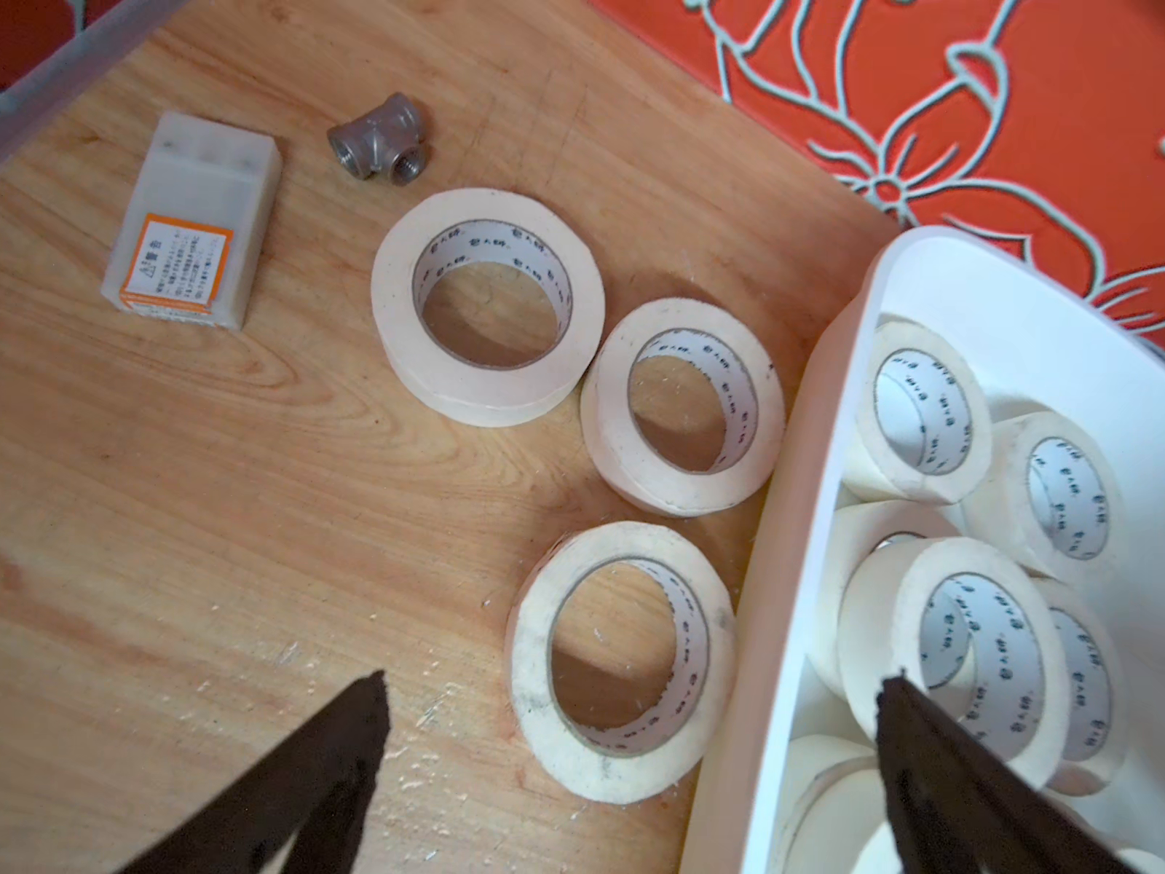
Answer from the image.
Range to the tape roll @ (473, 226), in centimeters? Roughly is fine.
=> I'd say 26 cm.
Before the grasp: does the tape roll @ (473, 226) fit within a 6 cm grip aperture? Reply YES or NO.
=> NO
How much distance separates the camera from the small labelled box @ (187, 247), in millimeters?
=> Depth: 229 mm.
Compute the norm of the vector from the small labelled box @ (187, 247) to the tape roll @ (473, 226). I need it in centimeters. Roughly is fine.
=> Best guess: 13 cm.
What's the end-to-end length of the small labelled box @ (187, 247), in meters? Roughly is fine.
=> I'd say 0.10 m.
